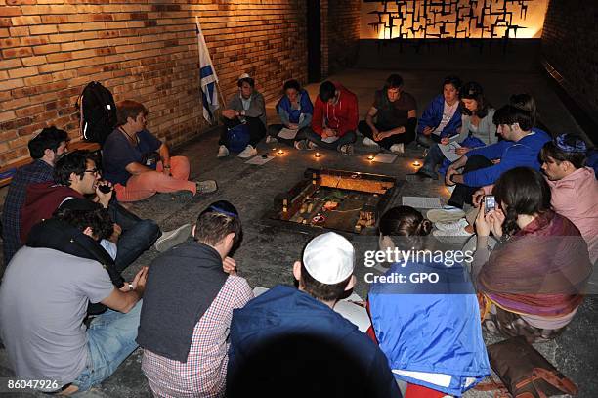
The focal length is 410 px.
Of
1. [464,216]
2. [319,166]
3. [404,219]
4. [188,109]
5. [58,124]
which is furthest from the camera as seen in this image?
[188,109]

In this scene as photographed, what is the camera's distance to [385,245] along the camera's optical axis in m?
2.58

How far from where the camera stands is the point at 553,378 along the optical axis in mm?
2537

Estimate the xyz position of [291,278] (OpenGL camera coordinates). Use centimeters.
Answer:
(-7, -75, -384)

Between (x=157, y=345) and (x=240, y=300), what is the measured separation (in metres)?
0.47

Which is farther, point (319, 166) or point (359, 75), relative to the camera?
point (359, 75)

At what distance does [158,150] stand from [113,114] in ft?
2.54

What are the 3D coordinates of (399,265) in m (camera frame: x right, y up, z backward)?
(0.56, -0.37, -2.26)

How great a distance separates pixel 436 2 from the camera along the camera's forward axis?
14.5m

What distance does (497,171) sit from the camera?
4332 millimetres

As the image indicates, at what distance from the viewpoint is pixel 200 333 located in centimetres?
210

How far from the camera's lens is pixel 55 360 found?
2361mm

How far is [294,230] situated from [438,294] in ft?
8.63

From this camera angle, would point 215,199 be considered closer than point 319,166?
Yes

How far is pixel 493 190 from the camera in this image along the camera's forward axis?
2877 millimetres

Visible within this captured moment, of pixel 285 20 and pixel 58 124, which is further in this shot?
pixel 285 20

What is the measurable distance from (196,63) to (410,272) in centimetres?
694

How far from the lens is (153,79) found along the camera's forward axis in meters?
7.00

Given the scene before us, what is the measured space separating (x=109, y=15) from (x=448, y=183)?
5.40 meters

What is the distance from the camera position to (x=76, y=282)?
89.3 inches

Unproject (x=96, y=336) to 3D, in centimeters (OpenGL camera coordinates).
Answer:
(-132, -90, -265)

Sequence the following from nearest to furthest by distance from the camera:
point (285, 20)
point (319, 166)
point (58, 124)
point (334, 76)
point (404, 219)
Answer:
1. point (404, 219)
2. point (58, 124)
3. point (319, 166)
4. point (285, 20)
5. point (334, 76)

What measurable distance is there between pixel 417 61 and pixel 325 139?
1047 cm
